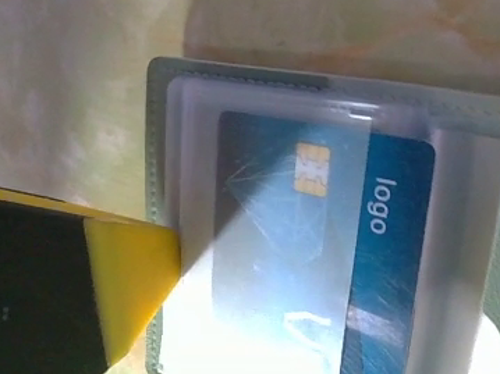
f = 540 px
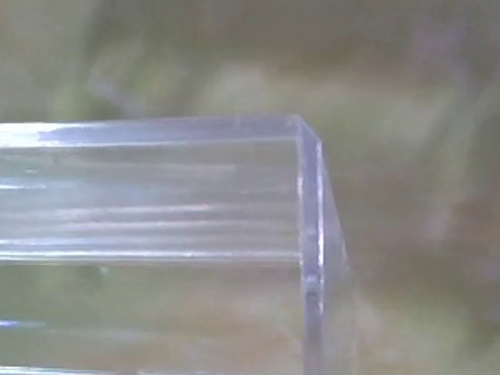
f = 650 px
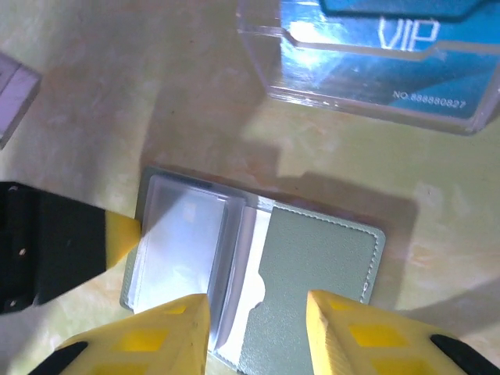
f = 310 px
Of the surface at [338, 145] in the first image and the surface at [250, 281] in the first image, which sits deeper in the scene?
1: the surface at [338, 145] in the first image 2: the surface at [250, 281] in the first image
2

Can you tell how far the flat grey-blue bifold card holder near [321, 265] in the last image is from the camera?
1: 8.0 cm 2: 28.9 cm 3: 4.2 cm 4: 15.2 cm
4

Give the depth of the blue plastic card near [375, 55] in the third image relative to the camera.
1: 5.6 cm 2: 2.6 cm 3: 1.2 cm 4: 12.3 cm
4

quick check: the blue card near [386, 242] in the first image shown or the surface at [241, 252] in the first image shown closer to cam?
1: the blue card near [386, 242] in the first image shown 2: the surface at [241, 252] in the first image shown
1

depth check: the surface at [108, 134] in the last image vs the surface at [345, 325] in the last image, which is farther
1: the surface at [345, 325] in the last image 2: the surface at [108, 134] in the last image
2

